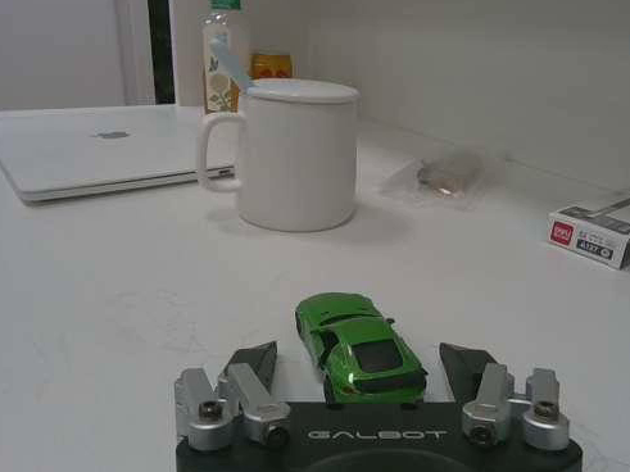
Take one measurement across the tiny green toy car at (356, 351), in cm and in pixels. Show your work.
Real size ≈ 3.5 cm
Opposite edges: (318, 368), (396, 335)
Size in the image = √((396 − 318)² + (368 − 335)²) = 85 px
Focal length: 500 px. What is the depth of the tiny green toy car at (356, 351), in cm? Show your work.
Distance = focal length × real size ÷ size in the image = 500 × 3.5 ÷ 85 = 20.6 cm
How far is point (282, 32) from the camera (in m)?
0.867
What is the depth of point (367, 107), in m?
0.793
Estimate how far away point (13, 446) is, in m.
0.170
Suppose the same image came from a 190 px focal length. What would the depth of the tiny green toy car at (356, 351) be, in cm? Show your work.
Distance = focal length × real size ÷ size in the image = 190 × 3.5 ÷ 85 = 7.8 cm
